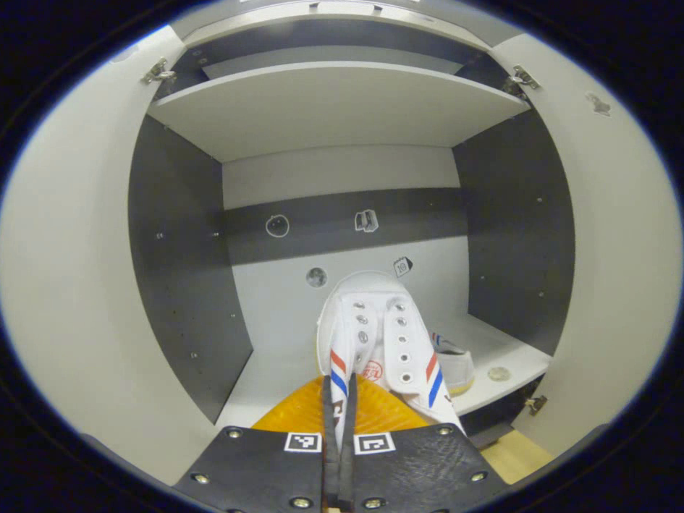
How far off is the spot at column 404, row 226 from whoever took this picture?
Close to 29.5 cm.
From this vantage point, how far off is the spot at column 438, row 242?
About 30.1 cm from the camera.
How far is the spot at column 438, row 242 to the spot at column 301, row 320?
They're about 22.6 cm apart.
